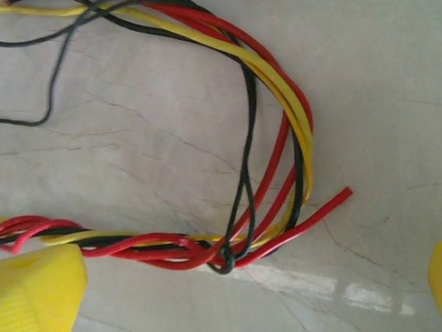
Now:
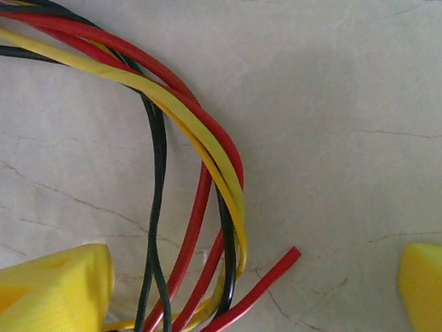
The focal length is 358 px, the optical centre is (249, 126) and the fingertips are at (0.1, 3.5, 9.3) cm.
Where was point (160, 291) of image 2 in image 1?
[249, 201]
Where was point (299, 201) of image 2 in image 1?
[354, 152]
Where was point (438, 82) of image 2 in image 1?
out of view
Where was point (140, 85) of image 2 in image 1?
[241, 56]
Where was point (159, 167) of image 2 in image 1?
[251, 114]
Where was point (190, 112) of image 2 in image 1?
[277, 76]
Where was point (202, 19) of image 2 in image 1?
[290, 13]
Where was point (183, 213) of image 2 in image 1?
[263, 158]
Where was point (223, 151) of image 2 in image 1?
[300, 104]
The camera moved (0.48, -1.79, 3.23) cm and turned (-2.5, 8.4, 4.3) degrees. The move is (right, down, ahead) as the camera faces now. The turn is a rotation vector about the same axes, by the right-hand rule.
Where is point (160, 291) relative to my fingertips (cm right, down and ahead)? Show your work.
In image 1: (249, 201)
Lens distortion: small
Corrected for the turn = (249, 201) rotated by (2.5, -8.4, -4.3) degrees = (201, 187)
Parallax in y = 187 - 291 = -104 px
Pixels from centre = 187 - 126 = 61 px
Depth = (focal length × move down - pixels from centre × move ahead) / parallax = (358 × (-1.79) - 61 × 3.23) / (-104) = (-640.82 - 197.03) / (-104) = -837.85 / (-104) = 8.1 cm
Right of the camera = (x - centre x) × depth / focal length = (160 - 249) × 8.1 / 358 = -2.0 cm
Down from the camera = (y - centre y) × depth / focal length = (291 - 126) × 8.1 / 358 = 3.7 cm
Offset = (right, down, depth) - fingertips = (-2.0, 3.7, 8.1) - (0.1, 3.5, 9.3) = (-2.1, 0.2, -1.2) cm
Between the fingers? maybe
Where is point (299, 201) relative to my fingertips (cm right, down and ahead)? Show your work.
In image 1: (354, 152)
Lens distortion: small
Corrected for the turn = (354, 152) rotated by (2.5, -8.4, -4.3) degrees = (300, 130)
Parallax in y = 130 - 201 = -71 px
Pixels from centre = 130 - 126 = 4 px
Depth = (focal length × move down - pixels from centre × move ahead) / parallax = (358 × (-1.79) - 4 × 3.23) / (-71) = (-640.82 - 12.92) / (-71) = -653.74 / (-71) = 9.2 cm
Right of the camera = (x - centre x) × depth / focal length = (299 - 249) × 9.2 / 358 = 1.3 cm
Down from the camera = (y - centre y) × depth / focal length = (201 - 126) × 9.2 / 358 = 1.9 cm
Offset = (right, down, depth) - fingertips = (1.3, 1.9, 9.2) - (0.1, 3.5, 9.3) = (1.2, -1.6, -0.1) cm
Between the fingers? maybe
